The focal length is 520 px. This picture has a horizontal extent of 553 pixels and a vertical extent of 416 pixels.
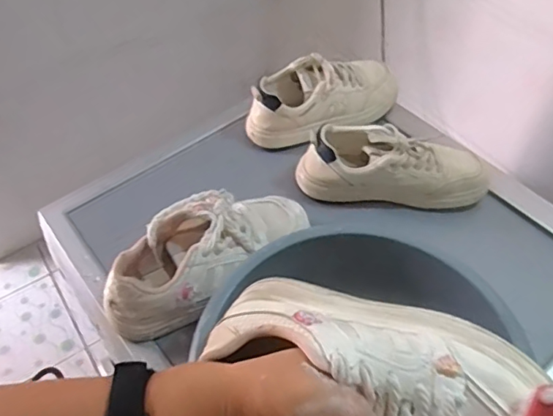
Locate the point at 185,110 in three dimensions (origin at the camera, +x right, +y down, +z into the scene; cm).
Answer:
(-32.4, -34.7, 186.0)

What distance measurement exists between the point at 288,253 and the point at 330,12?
91.7 cm

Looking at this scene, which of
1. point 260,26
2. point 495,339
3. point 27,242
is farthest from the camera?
point 27,242

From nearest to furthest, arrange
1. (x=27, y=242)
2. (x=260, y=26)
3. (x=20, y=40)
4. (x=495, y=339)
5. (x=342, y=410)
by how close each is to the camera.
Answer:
(x=342, y=410) < (x=495, y=339) < (x=260, y=26) < (x=20, y=40) < (x=27, y=242)

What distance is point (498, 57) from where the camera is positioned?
40.34 inches

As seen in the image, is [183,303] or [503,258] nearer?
[183,303]

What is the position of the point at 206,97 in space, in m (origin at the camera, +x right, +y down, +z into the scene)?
(-0.249, -0.395, 1.863)

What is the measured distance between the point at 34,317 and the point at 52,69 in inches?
30.32

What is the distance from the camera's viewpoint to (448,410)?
0.331 m

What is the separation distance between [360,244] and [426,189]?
0.186 meters

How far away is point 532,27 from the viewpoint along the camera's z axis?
0.943m

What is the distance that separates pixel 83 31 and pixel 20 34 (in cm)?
17.9

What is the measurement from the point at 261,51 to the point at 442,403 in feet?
4.120

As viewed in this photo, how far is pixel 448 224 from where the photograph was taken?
70.8cm

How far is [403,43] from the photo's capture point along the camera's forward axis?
3.838 feet

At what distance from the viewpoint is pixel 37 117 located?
1.862m

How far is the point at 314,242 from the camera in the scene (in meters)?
0.538

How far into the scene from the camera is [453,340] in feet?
1.168

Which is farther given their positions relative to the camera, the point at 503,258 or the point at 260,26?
the point at 260,26

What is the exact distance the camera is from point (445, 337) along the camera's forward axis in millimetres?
359

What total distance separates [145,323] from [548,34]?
2.740 feet

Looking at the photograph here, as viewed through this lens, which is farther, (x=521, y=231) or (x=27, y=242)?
(x=27, y=242)

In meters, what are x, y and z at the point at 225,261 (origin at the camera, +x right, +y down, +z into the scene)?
(-0.056, 0.058, 0.574)
